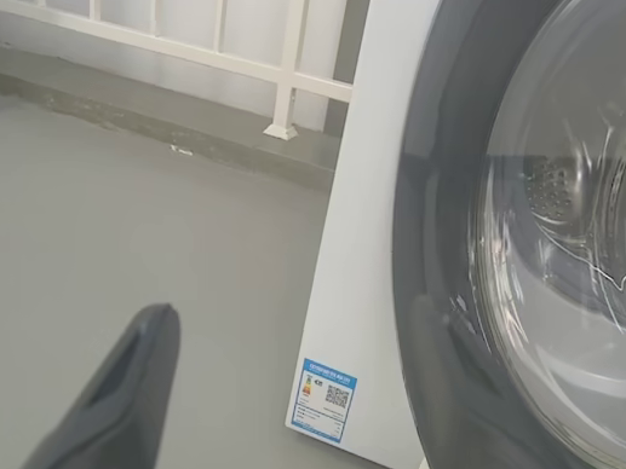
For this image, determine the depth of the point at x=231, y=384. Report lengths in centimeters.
~83.4 cm

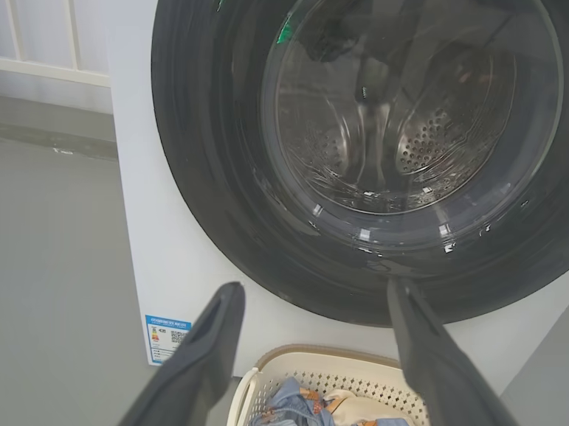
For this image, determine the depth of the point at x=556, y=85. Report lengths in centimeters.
~31.6 cm

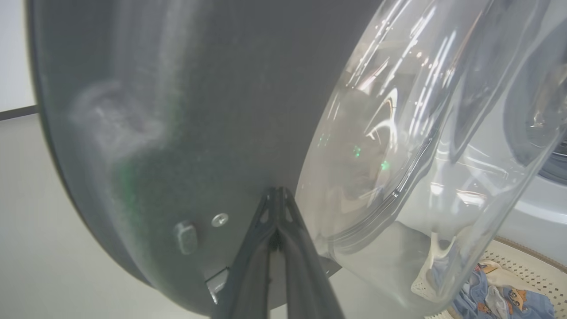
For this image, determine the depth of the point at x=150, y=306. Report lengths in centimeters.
~44.9 cm

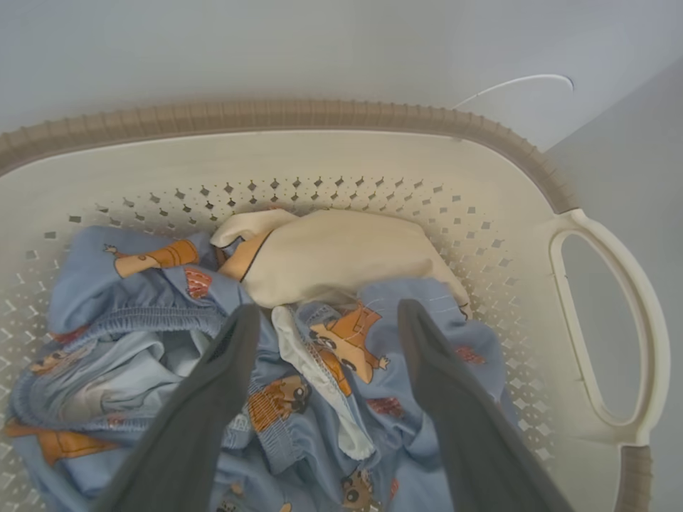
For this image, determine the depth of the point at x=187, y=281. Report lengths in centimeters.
~18.5 cm

